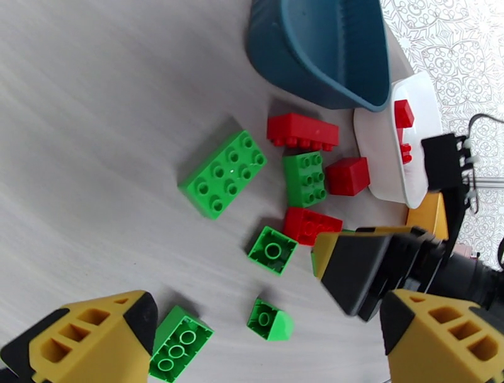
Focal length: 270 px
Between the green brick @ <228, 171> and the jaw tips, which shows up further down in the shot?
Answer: The jaw tips
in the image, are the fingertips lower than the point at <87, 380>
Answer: No
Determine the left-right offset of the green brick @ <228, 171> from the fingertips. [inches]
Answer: Left by 0.9 inches
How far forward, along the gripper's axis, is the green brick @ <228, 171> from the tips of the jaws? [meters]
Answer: About 0.115 meters
